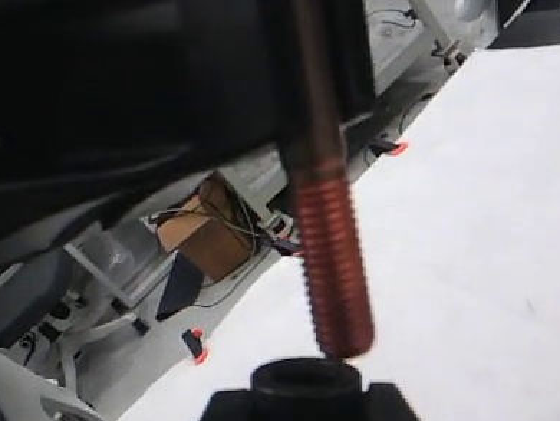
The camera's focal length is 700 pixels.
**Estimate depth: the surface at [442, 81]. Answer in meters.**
Around 2.520 meters.

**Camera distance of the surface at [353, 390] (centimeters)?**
That's 10.3 centimeters.

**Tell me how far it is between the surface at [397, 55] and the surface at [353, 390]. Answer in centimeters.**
I'd say 258.4 centimeters.

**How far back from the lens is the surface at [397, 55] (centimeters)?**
258.3 centimeters, roughly.

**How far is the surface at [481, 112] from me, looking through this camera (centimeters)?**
Depth: 74.9 centimeters.

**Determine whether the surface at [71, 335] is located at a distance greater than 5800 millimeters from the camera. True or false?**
false

